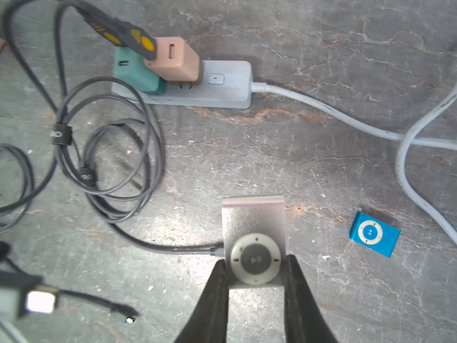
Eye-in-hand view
Along the camera's left-right direction, which way would the teal charger at (130, 70) have to move to get closer to the power strip at (224, 87): right or left? -> right
Suppose a calibration error shifted a marker from the power strip at (224, 87) to the teal charger at (130, 70). In which direction is the shift, left or right? -> left
